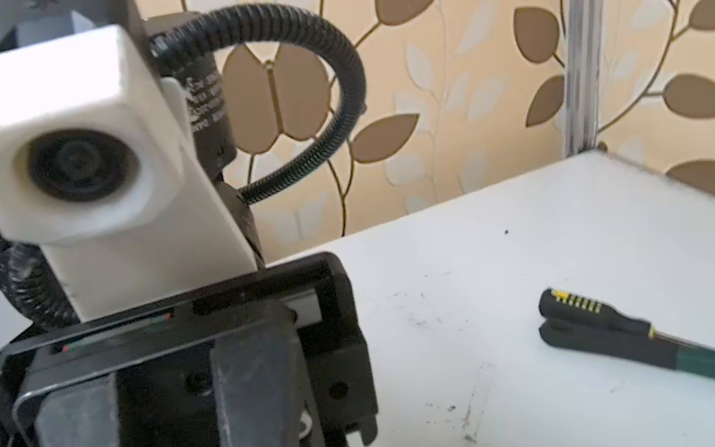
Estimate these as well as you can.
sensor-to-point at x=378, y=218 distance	84cm
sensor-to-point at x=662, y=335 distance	50cm
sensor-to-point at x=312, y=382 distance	17cm
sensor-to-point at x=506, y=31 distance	81cm
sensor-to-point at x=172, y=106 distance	11cm
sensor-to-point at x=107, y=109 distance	9cm
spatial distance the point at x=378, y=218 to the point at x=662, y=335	42cm
